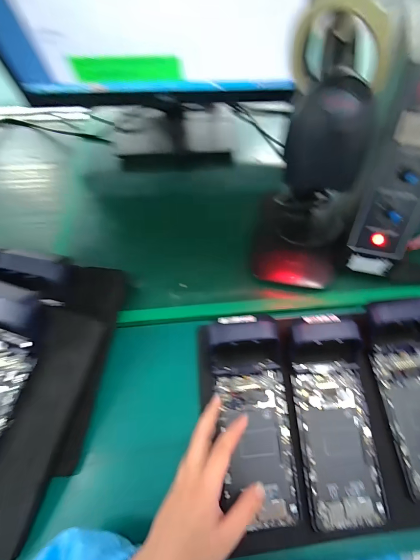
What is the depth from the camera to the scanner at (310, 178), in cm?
32.6
